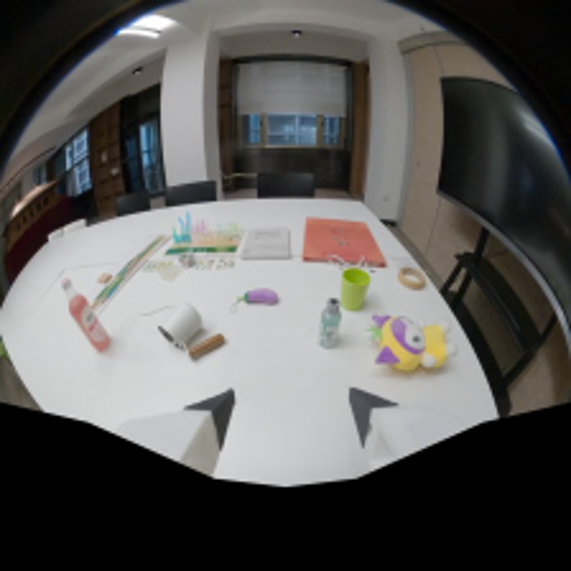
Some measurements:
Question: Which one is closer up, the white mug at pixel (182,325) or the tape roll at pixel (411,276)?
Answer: the white mug

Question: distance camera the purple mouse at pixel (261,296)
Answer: 0.570 meters

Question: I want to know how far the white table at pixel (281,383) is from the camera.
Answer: 0.403 meters

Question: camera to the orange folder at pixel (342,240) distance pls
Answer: 0.844 meters

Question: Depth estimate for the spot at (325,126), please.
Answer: 3.857 meters

